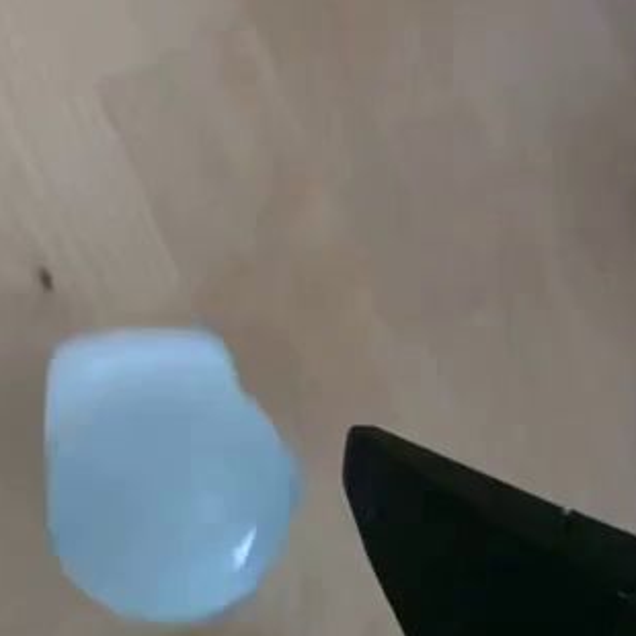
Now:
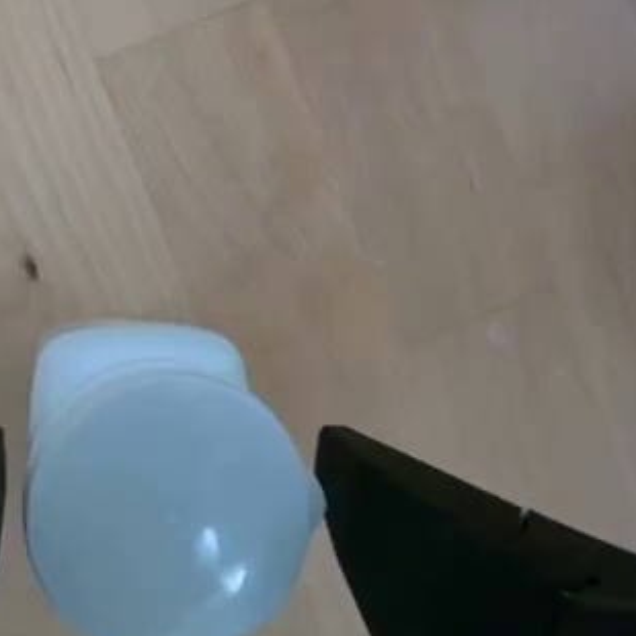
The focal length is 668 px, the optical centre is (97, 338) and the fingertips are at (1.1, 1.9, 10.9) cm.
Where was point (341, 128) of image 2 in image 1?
[329, 135]
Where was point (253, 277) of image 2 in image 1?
[250, 278]
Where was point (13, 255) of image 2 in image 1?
[28, 268]
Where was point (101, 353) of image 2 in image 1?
[107, 357]
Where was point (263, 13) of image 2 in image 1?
[251, 32]
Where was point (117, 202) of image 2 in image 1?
[122, 215]
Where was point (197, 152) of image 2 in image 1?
[194, 165]
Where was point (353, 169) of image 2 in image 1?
[342, 172]
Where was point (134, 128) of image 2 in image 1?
[134, 147]
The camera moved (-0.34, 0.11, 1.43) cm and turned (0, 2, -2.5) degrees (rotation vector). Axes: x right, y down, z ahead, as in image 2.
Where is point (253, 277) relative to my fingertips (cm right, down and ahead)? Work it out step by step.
Same point in image 1: (250, 278)
Lens distortion: small
With the camera's turn undone = (250, 278) rotated by (0, -2, 2.5) degrees = (228, 285)
Parallax in x = 228 - 253 = -25 px
Pixels from centre = 228 - 97 = 131 px
Depth = (focal length * move right - pixels from centre * move ahead) / parallax = (668 * (-0.34) - 131 * 1.43) / (-25) = (-227.12 - 187.33) / (-25) = -414.45 / (-25) = 16.6 cm
Right of the camera = (x - centre x) * depth / focal length = (253 - 97) * 16.6 / 668 = 3.9 cm
Down from the camera = (y - centre y) * depth / focal length = (277 - 338) * 16.6 / 668 = -1.5 cm
Offset = (right, down, depth) - fingertips = (3.9, -1.5, 16.6) - (1.1, 1.9, 10.9) = (2.8, -3.4, 5.7) cm
Is that point where the fingertips would close? no
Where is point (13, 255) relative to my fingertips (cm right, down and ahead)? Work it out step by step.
Same point in image 1: (28, 268)
Lens distortion: small
With the camera's turn undone = (28, 268) rotated by (0, -2, 2.5) degrees = (7, 264)
Parallax in y = 264 - 255 = 9 px, too small to triangulate
Depth by eye ~ 16.7 cm
Right of the camera = (x - centre x) * depth / focal length = (13 - 97) * 16.7 / 668 = -2.1 cm
Down from the camera = (y - centre y) * depth / focal length = (255 - 338) * 16.7 / 668 = -2.1 cm
Offset = (right, down, depth) - fingertips = (-2.1, -2.1, 16.7) - (1.1, 1.9, 10.9) = (-3.2, -4.0, 5.8) cm
Is that point where the fingertips would close? no
